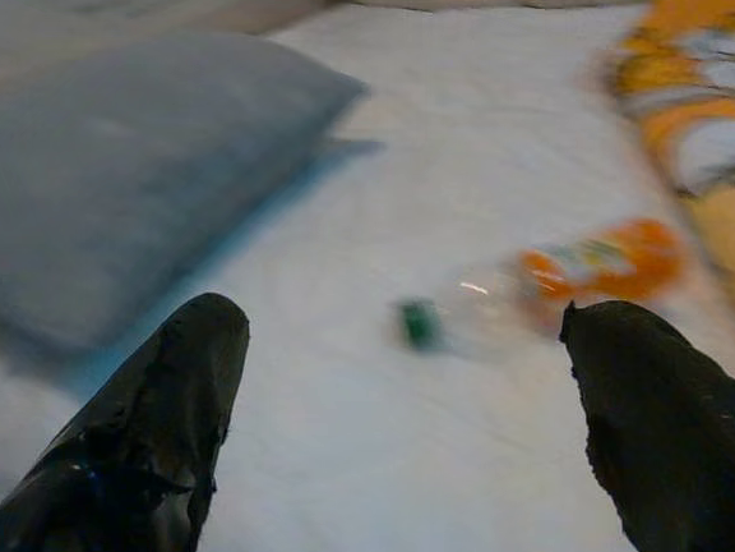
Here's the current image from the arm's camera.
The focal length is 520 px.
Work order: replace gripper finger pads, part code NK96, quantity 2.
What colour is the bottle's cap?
Green
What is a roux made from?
Flour and fat
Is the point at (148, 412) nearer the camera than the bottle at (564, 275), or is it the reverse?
the point at (148, 412)
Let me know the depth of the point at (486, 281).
15.2 in
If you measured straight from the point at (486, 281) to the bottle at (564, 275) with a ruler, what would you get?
3.0 in
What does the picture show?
Two black gripper fingers reach over a white sheet with a grey pillow, a clear plastic bottle with an orange label, and some orange and yellow patterned fabric at the edge.
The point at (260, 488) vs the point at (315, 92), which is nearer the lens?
the point at (260, 488)
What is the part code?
The part code is NK96.
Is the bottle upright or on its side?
Lying on its side
